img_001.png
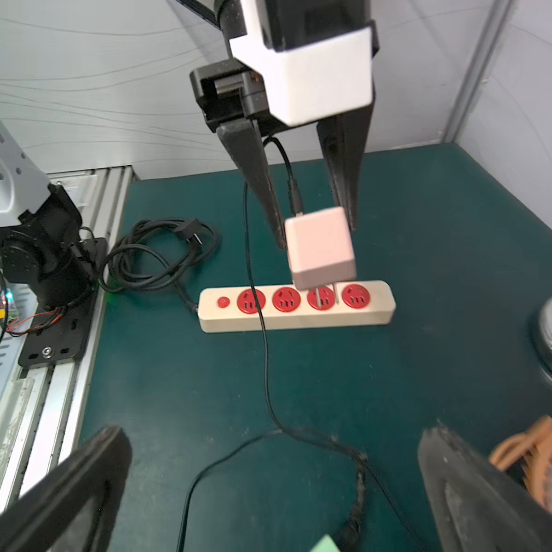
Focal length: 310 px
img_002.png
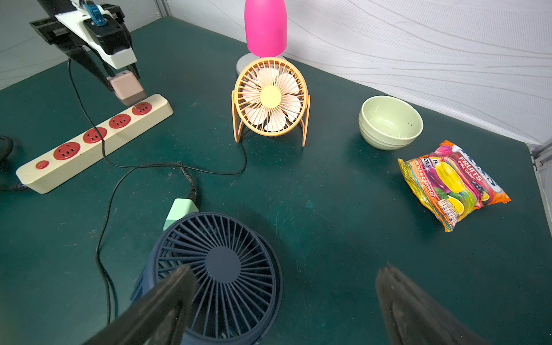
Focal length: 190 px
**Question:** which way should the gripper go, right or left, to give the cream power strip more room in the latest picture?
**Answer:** right

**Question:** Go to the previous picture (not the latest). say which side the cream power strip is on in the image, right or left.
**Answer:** right

